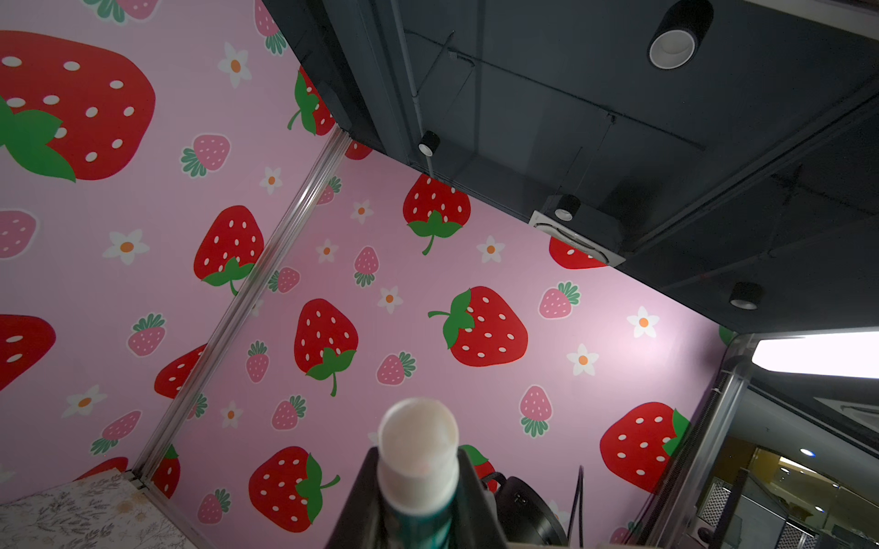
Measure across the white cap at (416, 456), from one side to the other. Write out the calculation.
Actual span ≈ 1.7 cm
Edges: (379, 456), (456, 456)
Span in pixels = 456 - 379 = 77 px
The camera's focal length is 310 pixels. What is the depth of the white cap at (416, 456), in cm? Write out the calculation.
Depth = focal length · actual span / span in pixels = 310 · 1.7 / 77 = 6.8 cm
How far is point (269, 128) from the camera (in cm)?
67.0
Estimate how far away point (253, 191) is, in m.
0.698
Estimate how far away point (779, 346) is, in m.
0.494
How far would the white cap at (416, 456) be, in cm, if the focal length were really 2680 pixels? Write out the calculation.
Depth = focal length · actual span / span in pixels = 2680 · 1.7 / 77 = 59.2 cm
